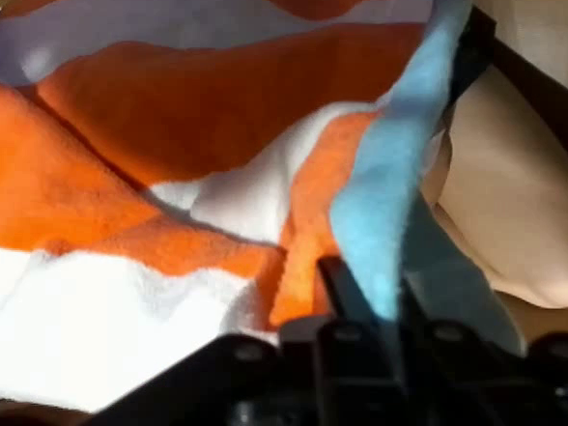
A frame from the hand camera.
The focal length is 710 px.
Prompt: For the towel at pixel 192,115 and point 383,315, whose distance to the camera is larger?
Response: the towel at pixel 192,115

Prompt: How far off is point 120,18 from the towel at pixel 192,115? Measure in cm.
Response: 10.8 cm

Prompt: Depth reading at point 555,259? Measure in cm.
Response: 73.5 cm

